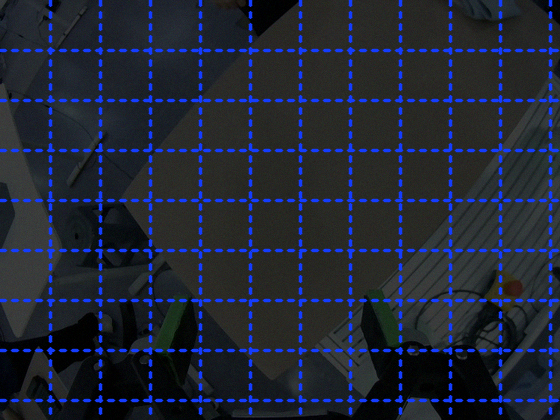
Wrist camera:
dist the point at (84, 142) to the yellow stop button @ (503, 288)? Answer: roughly 250.7 centimetres
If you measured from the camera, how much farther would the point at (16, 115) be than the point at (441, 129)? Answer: roughly 175.2 centimetres
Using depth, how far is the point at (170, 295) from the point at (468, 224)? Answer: roughly 155.8 centimetres
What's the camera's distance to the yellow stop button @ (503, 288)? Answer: roughly 59.0 centimetres
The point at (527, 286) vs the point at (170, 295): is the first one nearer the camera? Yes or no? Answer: yes
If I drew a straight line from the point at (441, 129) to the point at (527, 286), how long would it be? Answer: roughly 47.1 centimetres
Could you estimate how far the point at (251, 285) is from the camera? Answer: roughly 66.9 centimetres
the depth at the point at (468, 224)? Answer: roughly 68.0 centimetres
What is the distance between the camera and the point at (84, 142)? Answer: roughly 199.6 centimetres
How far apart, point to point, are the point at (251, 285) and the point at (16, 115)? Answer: roughly 335.2 centimetres
